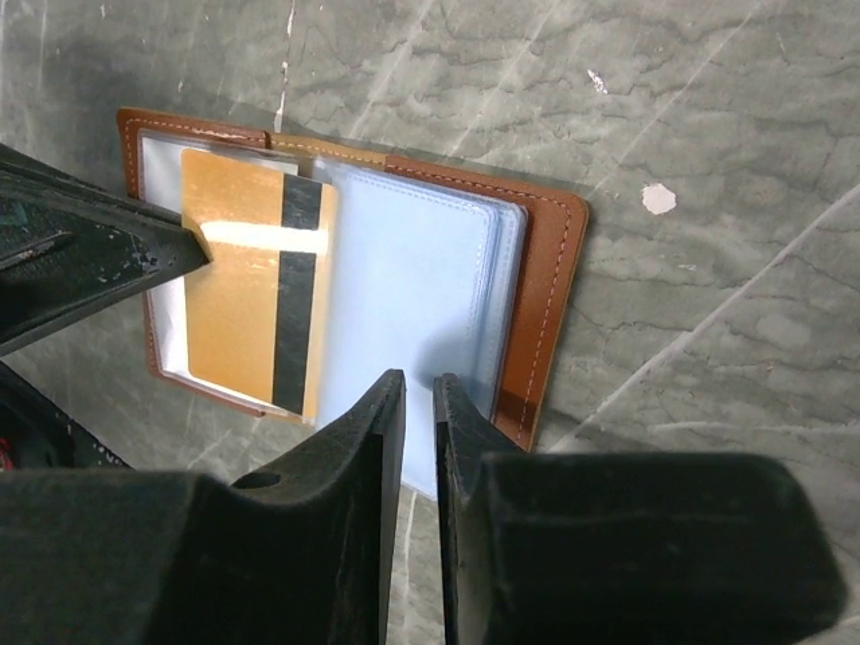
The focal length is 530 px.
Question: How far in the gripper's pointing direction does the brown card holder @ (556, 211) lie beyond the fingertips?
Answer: 22 mm

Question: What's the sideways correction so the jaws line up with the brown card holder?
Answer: right: 32 mm

